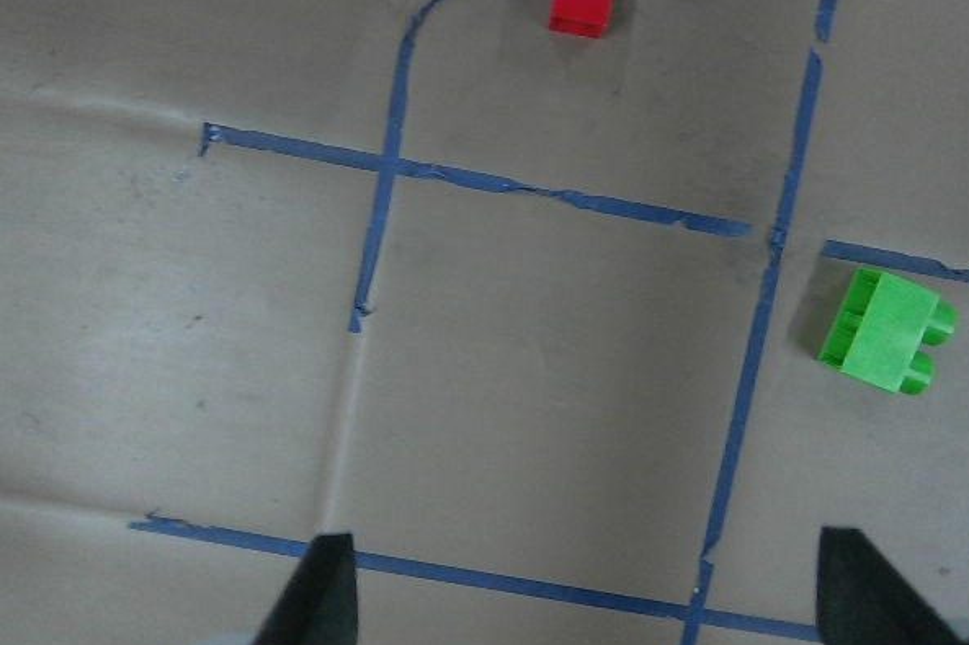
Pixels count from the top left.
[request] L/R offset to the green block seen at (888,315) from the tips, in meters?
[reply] 0.194 m to the right
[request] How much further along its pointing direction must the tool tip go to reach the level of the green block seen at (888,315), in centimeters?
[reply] ~27.3 cm
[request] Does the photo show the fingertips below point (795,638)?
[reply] no
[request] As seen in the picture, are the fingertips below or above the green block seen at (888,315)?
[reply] below
